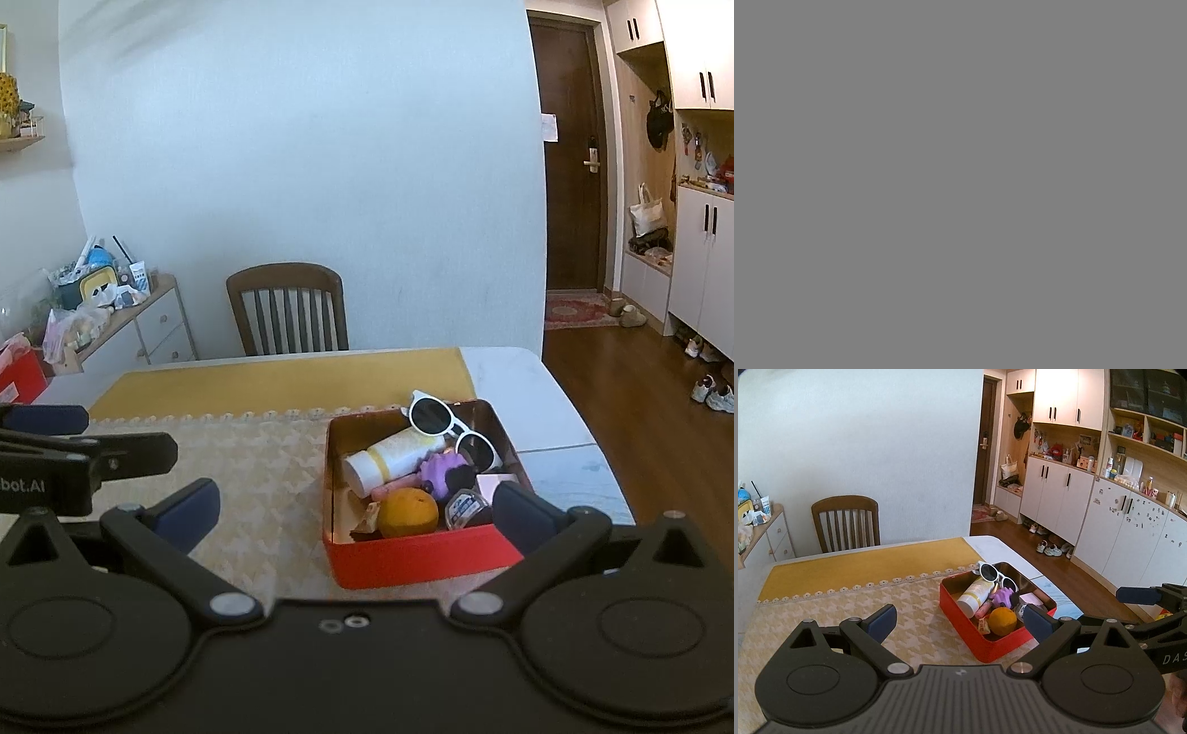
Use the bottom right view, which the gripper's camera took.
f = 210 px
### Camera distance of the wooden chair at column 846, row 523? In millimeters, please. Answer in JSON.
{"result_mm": 1104}

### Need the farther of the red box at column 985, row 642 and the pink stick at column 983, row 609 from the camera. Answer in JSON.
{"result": "pink stick"}

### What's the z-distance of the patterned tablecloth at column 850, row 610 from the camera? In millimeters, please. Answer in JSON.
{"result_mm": 400}

